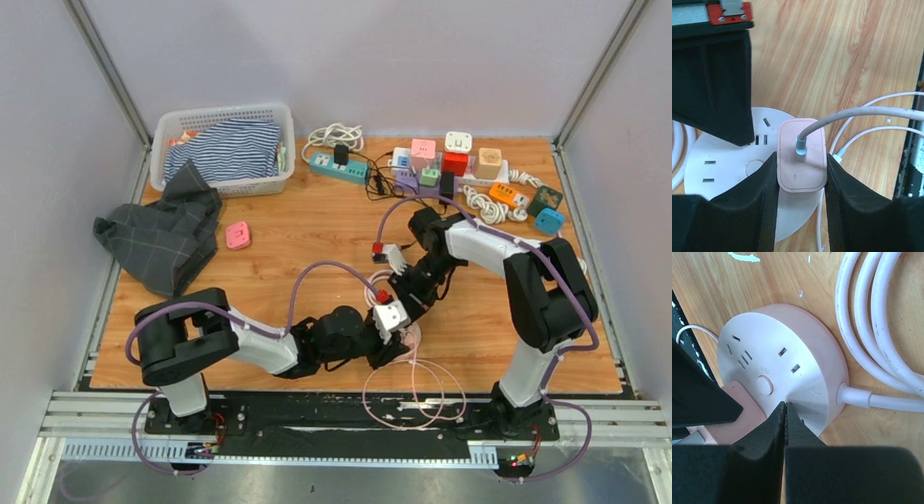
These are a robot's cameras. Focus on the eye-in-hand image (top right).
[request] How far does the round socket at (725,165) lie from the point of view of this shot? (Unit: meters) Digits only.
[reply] 0.162
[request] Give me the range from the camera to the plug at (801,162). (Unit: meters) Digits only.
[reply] 0.123
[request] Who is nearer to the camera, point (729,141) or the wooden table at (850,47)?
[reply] point (729,141)
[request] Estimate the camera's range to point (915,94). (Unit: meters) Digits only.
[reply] 0.226
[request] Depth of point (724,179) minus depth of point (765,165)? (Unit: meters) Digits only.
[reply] 0.041
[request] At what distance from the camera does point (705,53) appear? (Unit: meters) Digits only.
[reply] 0.108
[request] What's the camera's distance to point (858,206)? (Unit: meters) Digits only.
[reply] 0.064
